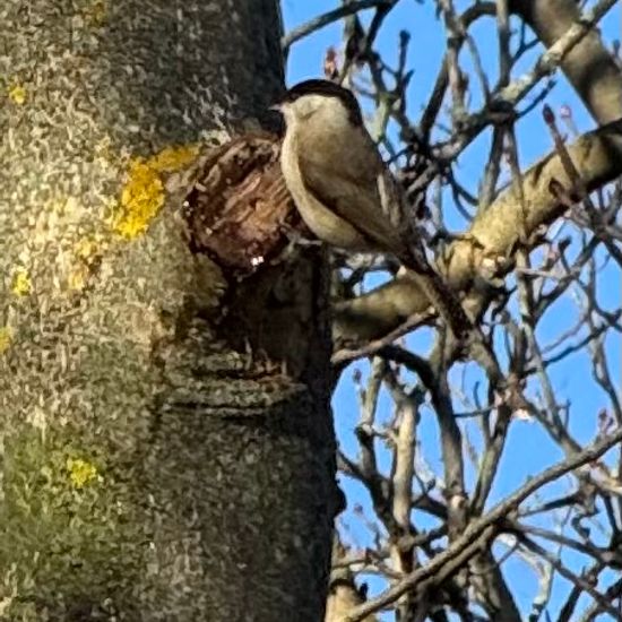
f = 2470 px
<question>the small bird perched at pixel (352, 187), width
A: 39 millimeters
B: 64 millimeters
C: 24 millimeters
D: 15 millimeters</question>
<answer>A</answer>
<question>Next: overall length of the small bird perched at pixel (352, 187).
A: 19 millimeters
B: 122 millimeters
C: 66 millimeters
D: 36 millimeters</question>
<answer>B</answer>
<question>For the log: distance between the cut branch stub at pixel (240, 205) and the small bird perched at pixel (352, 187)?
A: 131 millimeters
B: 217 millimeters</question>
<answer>B</answer>
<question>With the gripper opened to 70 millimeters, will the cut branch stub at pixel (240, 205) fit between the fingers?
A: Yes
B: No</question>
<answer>A</answer>
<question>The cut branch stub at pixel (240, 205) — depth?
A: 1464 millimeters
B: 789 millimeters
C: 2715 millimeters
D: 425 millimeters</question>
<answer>B</answer>
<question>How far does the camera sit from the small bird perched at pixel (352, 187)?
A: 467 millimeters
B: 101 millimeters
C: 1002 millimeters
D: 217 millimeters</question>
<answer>C</answer>
